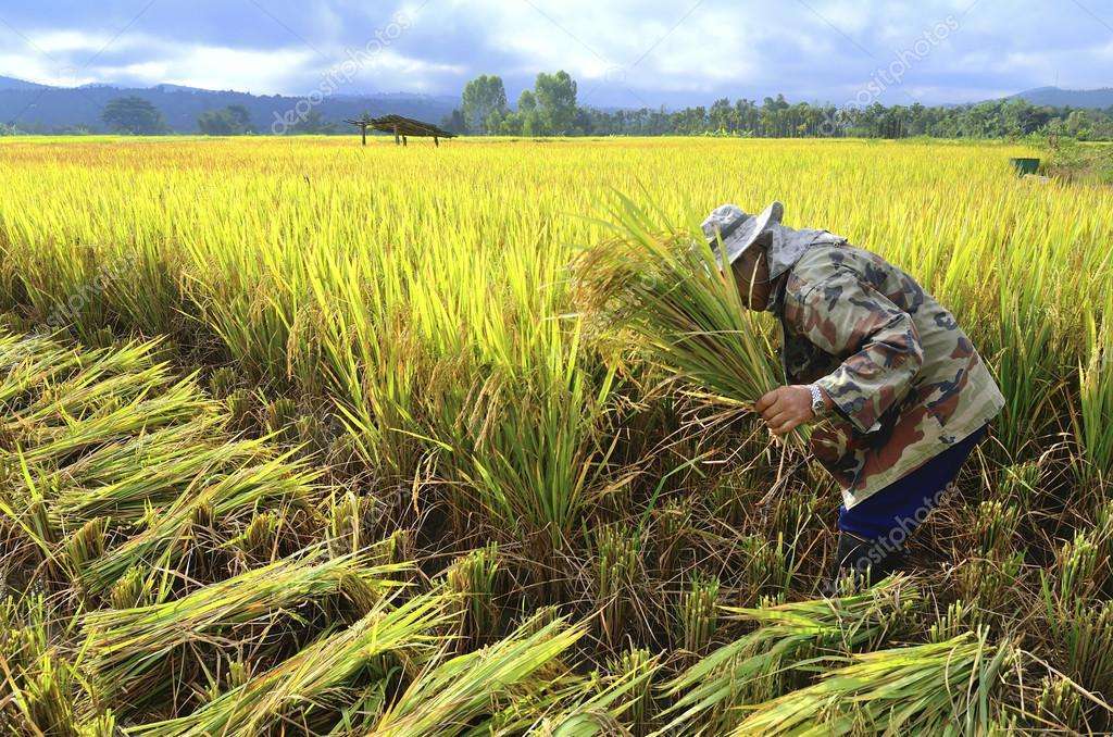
Input: how far between the blue trousers located at (908, 496) and the harvested rice bundle located at (216, 616)
Report lengths in m. Digits only.
Output: 1.67
Input: Which has more distance from the camera: pixel (805, 538) or the harvested rice bundle located at (216, 616)?
Output: pixel (805, 538)
Input: Find the depth of the blue trousers. Report lengths in m. Digits only.
Output: 1.79
Input: What distance separates pixel (816, 621) from the camera? Report lengths in m. Digits only.
Output: 1.55
Input: How far is pixel (464, 578) from pixel (220, 546)? Report lengths in m. Digits only.
Output: 0.70
Input: Taking 0.9 m as the threshold, is pixel (464, 578) beyond it from the camera? Return a boolean.
Output: True
